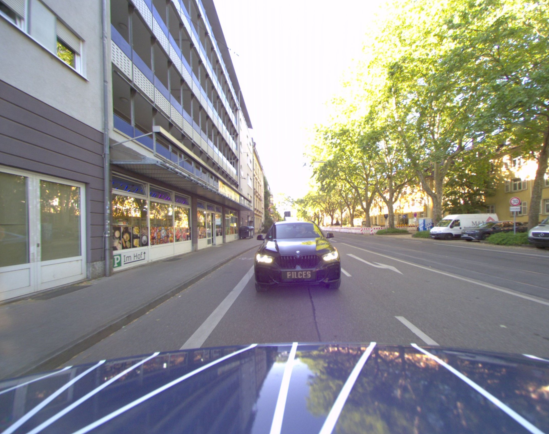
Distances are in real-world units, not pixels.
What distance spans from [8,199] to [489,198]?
42.1 m

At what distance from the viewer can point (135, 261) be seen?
8.23 meters

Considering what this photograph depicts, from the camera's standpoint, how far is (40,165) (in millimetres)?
5226

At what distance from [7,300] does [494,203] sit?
4180cm

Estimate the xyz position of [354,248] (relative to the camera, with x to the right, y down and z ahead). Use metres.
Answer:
(5.40, 2.13, 14.83)

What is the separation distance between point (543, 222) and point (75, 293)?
20.9 m

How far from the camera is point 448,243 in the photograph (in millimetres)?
16598

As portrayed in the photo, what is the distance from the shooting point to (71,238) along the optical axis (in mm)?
5989

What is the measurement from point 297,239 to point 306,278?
8.64ft

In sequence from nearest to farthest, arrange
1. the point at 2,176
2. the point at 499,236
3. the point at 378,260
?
the point at 2,176 < the point at 378,260 < the point at 499,236

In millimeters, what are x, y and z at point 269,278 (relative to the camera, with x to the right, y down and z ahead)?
(-65, 1257, 4658)

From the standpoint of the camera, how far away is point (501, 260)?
8673 mm

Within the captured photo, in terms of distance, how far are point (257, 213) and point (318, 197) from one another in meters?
30.5

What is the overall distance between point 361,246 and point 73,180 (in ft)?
49.9

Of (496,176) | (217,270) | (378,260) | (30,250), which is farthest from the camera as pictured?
(496,176)

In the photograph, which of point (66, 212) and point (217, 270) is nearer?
point (66, 212)

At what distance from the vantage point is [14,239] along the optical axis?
15.9 ft

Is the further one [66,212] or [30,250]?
[66,212]

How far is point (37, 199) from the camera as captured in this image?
5316mm

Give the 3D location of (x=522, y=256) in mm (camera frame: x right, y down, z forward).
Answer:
(11510, 1809, 9510)

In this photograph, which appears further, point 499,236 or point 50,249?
point 499,236

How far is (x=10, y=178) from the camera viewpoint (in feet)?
15.7

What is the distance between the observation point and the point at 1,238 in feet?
15.2
